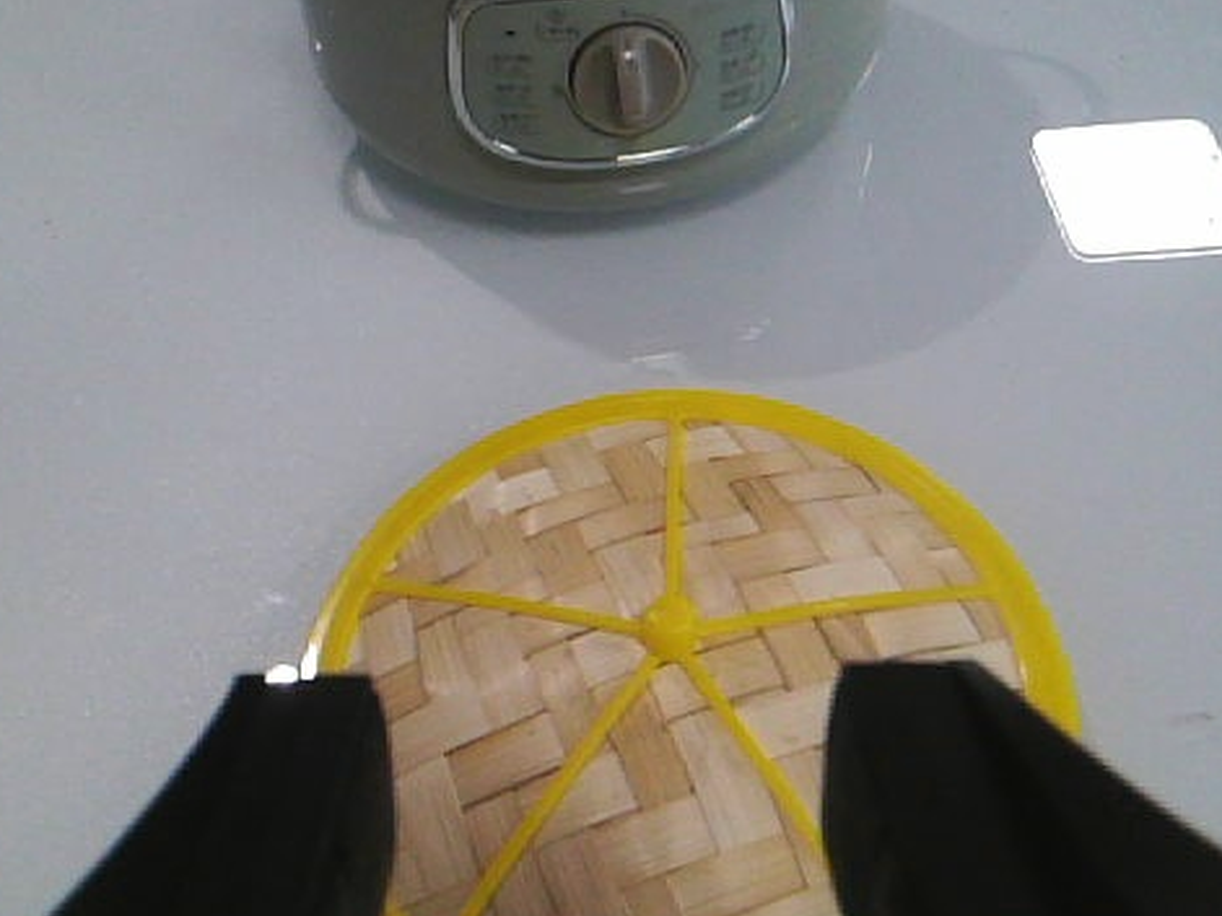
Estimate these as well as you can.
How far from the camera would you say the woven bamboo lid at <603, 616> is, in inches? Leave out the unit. 14.4
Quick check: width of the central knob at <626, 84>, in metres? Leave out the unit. 0.040
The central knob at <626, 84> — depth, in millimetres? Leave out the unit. 439
